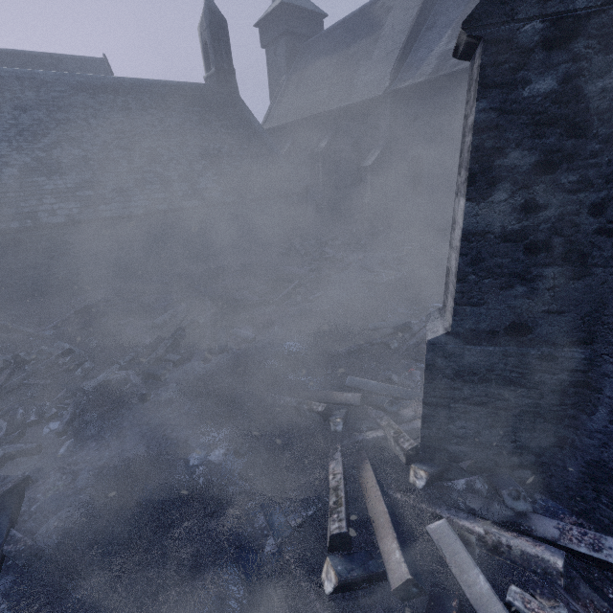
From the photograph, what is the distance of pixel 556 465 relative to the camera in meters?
3.29

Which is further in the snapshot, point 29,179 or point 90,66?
point 90,66

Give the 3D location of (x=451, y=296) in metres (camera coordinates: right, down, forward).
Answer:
(1.43, -0.10, 3.02)

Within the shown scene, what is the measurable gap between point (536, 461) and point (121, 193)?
15.3 m

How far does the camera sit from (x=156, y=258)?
1367 cm

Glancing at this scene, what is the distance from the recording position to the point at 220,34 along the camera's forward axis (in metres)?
17.5

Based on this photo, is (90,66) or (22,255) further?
(90,66)

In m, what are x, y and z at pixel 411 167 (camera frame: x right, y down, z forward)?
(5.61, -7.45, 16.39)

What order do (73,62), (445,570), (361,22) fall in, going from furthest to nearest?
1. (73,62)
2. (361,22)
3. (445,570)

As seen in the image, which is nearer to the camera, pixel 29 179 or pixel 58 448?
pixel 58 448

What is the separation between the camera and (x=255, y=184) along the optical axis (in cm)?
1541

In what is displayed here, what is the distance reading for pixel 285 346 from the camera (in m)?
7.49

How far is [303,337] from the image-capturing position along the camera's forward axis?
746cm

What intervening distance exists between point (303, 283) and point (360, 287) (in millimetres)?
2079

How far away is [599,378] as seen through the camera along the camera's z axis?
2760mm

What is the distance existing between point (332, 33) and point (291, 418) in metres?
27.0

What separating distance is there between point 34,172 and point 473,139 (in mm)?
15586

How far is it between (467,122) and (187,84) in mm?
20672

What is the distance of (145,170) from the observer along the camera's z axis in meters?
13.8

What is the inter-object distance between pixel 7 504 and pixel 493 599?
572 centimetres

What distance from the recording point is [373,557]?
2.99 meters

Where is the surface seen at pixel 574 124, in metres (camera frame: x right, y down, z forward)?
(1.90, -1.29, 2.17)

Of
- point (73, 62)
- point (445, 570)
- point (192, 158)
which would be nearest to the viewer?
point (445, 570)
